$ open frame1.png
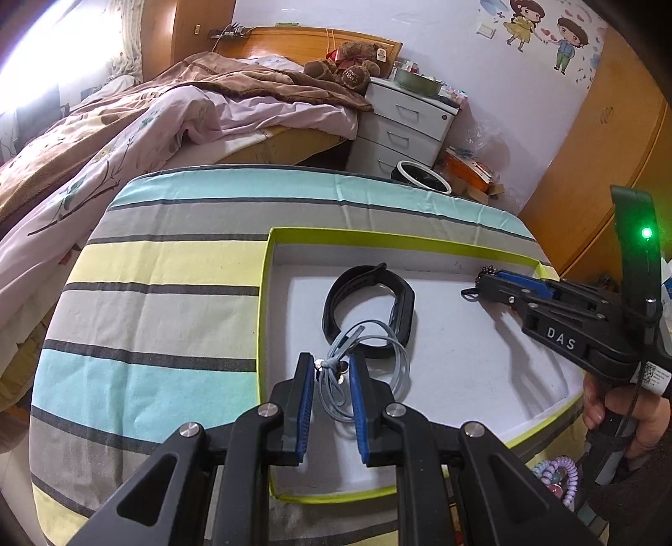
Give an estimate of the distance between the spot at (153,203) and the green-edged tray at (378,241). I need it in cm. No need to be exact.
21

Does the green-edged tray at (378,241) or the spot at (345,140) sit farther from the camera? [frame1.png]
spot at (345,140)

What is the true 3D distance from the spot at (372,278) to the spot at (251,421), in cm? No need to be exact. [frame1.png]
13

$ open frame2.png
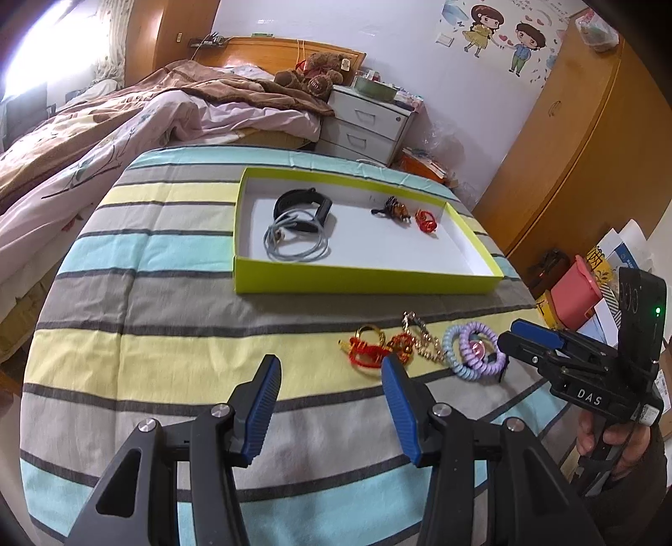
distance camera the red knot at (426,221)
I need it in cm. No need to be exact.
31

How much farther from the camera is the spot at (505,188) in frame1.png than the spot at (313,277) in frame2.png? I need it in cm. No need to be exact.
101

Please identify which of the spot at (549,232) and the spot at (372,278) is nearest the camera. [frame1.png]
spot at (372,278)

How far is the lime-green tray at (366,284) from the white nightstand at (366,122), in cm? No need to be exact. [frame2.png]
115

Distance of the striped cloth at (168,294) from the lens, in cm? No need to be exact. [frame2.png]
16

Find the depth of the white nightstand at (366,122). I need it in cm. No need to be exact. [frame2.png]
102

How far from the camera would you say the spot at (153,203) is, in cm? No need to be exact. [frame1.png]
19

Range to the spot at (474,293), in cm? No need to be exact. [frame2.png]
26

